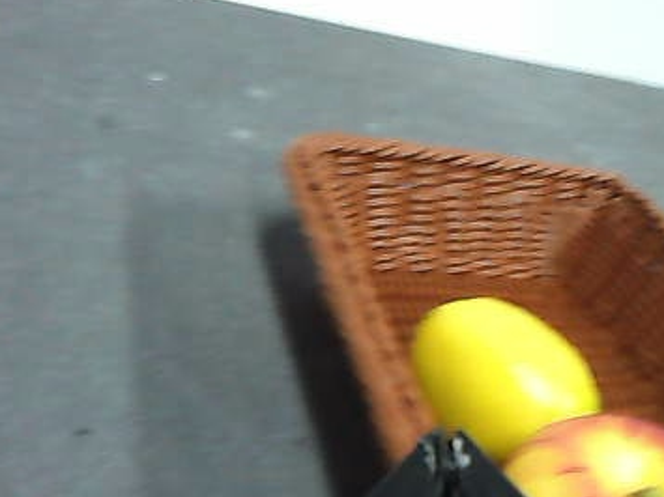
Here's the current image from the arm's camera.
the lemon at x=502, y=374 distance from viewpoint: 272 millimeters
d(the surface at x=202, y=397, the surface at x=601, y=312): 206 millimeters
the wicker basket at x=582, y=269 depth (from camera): 436 millimeters
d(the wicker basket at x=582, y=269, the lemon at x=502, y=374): 183 millimeters
